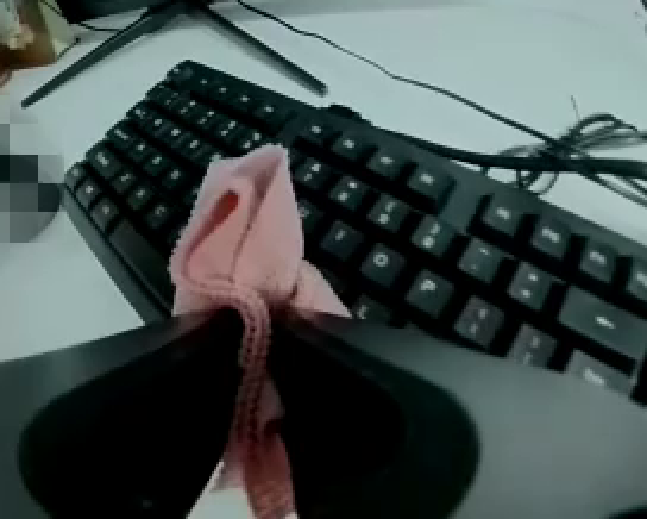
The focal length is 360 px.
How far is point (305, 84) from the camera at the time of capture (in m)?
0.234

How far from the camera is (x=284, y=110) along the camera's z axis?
0.172 meters

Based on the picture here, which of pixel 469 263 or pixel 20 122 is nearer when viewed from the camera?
pixel 469 263

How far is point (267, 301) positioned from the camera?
4.56 inches

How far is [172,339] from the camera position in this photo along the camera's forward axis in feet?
0.300

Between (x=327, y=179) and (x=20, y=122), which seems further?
(x=20, y=122)

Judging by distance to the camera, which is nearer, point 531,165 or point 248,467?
point 248,467

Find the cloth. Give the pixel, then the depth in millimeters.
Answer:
(229, 222), 117 millimeters

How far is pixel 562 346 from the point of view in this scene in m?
0.115

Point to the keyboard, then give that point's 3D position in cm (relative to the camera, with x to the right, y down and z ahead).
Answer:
(507, 267), at (6.4, 0.5, 12.6)

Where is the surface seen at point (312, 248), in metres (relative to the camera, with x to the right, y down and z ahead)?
(-0.004, -0.004, 0.144)

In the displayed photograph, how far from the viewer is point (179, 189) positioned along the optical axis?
166 mm

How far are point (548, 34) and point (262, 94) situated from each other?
0.236 metres

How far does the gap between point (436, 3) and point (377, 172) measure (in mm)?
239

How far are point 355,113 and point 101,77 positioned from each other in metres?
0.263

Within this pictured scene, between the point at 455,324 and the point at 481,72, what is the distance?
185 mm

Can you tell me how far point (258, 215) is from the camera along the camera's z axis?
11.7 cm

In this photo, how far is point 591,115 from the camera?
19.1 centimetres

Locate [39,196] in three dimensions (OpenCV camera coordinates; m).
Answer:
(-0.106, -0.017, 0.110)
